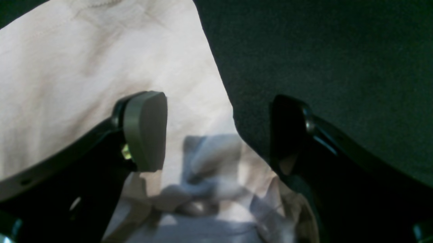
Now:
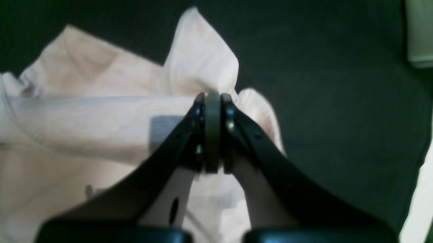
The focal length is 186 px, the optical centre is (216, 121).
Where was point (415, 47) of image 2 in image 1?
out of view
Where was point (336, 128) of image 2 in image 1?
[412, 125]
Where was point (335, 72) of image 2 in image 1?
[400, 44]
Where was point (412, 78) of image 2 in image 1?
out of view
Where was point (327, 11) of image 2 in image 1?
out of view
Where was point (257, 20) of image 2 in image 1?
out of view
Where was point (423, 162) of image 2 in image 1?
out of view
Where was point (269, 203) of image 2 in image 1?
on the gripper
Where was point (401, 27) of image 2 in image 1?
out of view
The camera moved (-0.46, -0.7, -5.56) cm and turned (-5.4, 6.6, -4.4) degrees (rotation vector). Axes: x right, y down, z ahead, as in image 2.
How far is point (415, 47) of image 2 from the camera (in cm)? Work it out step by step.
In image 1: out of view, so can't triangulate
Depth by eye ≈ 21.1 cm
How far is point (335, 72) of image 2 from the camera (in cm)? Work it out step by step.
In image 1: (400, 44)
Lens distortion: small
Without the rotation = (400, 44) rotated by (5.4, -6.6, 4.4) degrees = (373, 45)
Disparity in x = 373 - 335 = 38 px
Pixels from centre = 373 - 216 = 157 px
Depth = (focal length · move right - pixels from centre · move ahead) / disparity = (186 · (-0.46) - 157 · (-5.56)) / 38 = (-85.56 - (-872.92)) / 38 = 787.36 / 38 = 20.7 cm
